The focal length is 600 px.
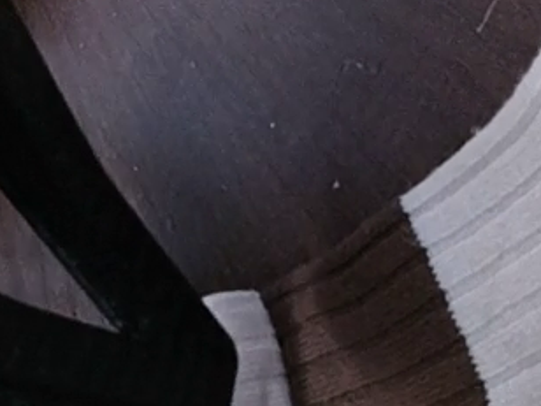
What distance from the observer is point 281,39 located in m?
0.121

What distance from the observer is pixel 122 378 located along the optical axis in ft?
0.210

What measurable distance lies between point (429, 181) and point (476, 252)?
14mm

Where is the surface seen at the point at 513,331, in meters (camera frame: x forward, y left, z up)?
(0.074, -0.033, -0.017)

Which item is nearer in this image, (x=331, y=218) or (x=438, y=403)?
(x=438, y=403)

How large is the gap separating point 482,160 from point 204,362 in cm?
4.8

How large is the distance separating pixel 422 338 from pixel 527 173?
29 mm

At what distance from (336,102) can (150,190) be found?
62 mm

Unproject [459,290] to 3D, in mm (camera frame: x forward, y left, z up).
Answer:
(82, -27, -12)

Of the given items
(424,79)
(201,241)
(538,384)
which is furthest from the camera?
(201,241)

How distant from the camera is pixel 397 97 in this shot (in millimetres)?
97

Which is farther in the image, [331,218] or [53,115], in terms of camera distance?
[331,218]

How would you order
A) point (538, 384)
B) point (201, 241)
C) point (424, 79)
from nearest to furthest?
1. point (538, 384)
2. point (424, 79)
3. point (201, 241)

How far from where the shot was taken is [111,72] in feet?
0.588

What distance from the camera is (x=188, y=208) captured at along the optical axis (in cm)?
13.5

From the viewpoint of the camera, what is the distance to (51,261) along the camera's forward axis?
0.625ft

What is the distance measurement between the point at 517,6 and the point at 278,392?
0.246 ft

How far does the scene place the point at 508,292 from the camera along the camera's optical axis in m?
0.076

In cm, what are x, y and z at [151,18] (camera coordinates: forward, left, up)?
(16.6, 3.4, 5.4)

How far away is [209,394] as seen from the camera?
74 millimetres

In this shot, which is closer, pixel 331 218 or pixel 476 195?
pixel 476 195

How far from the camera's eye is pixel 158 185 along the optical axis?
0.480ft

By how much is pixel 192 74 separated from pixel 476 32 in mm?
77
